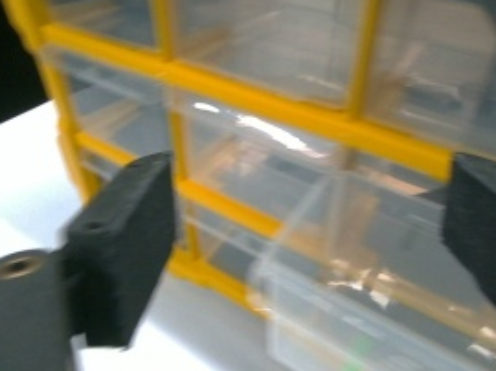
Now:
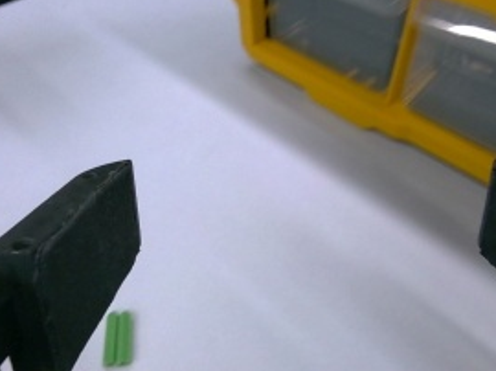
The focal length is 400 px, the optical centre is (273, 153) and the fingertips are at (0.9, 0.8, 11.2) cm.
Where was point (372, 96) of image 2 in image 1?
[182, 255]
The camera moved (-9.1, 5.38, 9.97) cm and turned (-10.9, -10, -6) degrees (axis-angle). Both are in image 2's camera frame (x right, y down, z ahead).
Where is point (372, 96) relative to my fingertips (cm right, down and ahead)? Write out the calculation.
Match in image 1: (182, 255)
Lens distortion: small
With the camera's turn undone = (182, 255) rotated by (10.9, 10, 6) degrees = (249, 169)
Parallax in x = 249 - 372 = -123 px
Pixels from centre = 249 - 273 = -24 px
Depth = (focal length × move right - pixels from centre × move ahead) / parallax = (400 × (-9.1) - (-24) × 9.97) / (-123) = (-3640 - (-239.28)) / (-123) = -3400.72 / (-123) = 27.6 cm
Right of the camera = (x - centre x) × depth / focal length = (372 - 273) × 27.6 / 400 = 6.8 cm
Down from the camera = (y - centre y) × depth / focal length = (96 - 153) × 27.6 / 400 = -3.9 cm
Offset = (right, down, depth) - fingertips = (6.8, -3.9, 27.6) - (0.9, 0.8, 11.2) = (5.9, -4.7, 16.4) cm
Between the fingers? no
